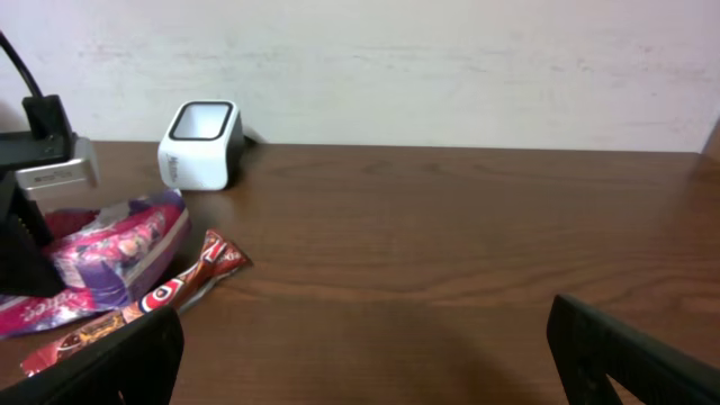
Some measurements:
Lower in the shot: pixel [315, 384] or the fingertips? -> In the shot, pixel [315, 384] appears lower than the fingertips.
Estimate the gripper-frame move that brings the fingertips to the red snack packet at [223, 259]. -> Move 123 mm to the left, 116 mm down and 208 mm forward.
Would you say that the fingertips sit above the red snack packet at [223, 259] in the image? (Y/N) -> N.
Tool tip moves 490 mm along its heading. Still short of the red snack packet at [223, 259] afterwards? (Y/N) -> N
